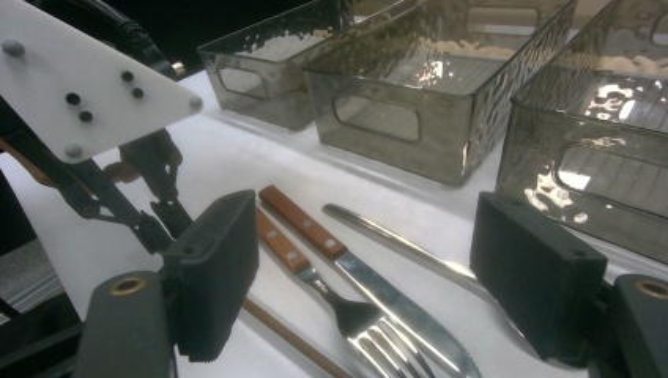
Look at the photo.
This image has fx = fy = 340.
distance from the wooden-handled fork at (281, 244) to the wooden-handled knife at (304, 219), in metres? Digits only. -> 0.027
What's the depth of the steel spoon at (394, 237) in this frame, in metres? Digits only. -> 0.233
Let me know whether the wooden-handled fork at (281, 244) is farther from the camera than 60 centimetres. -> no
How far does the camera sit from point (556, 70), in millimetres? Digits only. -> 242
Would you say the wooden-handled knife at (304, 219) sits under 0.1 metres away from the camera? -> no
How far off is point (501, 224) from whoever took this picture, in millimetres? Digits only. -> 89
